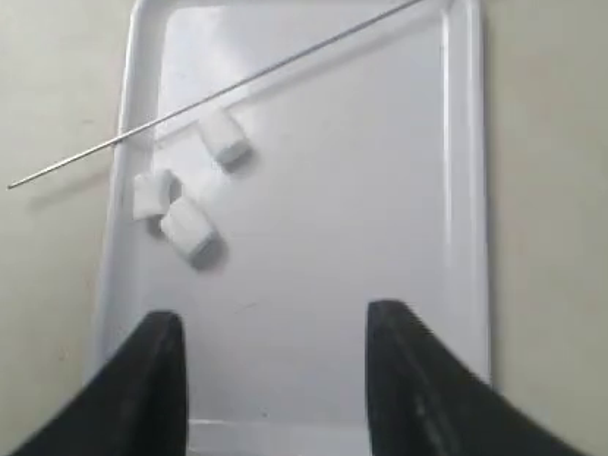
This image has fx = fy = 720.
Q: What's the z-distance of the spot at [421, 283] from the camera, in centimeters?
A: Estimated at 36.7 centimeters.
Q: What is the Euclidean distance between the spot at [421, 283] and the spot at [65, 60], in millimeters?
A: 238 millimeters
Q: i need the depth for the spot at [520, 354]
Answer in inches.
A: Looks like 14.2 inches.
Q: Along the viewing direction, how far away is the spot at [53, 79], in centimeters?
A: Looks like 41.0 centimeters.
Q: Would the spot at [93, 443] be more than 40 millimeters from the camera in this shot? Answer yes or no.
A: Yes.
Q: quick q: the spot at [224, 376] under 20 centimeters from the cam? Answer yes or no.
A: No.
